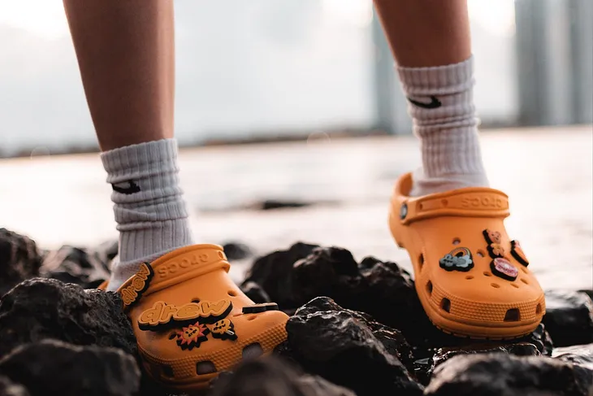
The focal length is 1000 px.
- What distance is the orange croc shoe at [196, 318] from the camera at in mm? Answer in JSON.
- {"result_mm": 855}
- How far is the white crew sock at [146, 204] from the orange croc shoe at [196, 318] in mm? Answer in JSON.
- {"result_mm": 132}
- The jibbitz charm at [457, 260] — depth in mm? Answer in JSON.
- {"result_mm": 935}
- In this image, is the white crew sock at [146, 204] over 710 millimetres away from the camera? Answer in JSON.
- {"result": true}
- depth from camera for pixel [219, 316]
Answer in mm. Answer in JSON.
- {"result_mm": 853}
